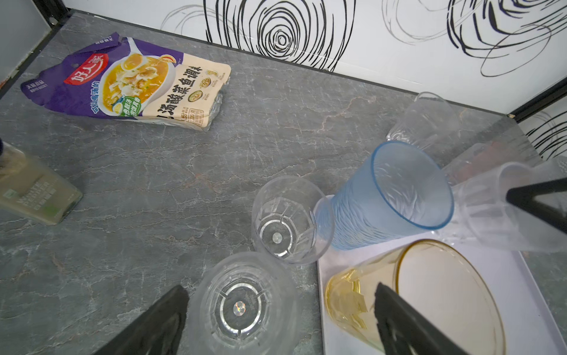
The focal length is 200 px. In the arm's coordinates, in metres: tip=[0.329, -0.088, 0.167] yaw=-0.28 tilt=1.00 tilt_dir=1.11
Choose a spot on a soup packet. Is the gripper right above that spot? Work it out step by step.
Soup packet: pixel (127, 79)
Going straight down, the gripper lands at: (247, 294)
Error right in the picture ≈ -0.202 m
Error up in the picture ≈ 0.267 m
Picture right, in the arm's axes = (cos(yaw), sin(yaw)) = (cos(-0.28), sin(-0.28)) = (0.961, -0.276)
Picture up, in the arm's axes = (-sin(yaw), cos(yaw)) = (0.276, 0.961)
Move = error right × picture right + error up × picture up = -0.202 × (0.961, -0.276) + 0.267 × (0.276, 0.961) = (-0.120, 0.312) m
Goal = tip + move = (0.329, -0.088) + (-0.120, 0.312) = (0.209, 0.224) m
Length of the move = √((-0.120)² + 0.312²) = 0.334 m
Lined up (within 0.02 m)? 0.334 ≥ 0.02, so no
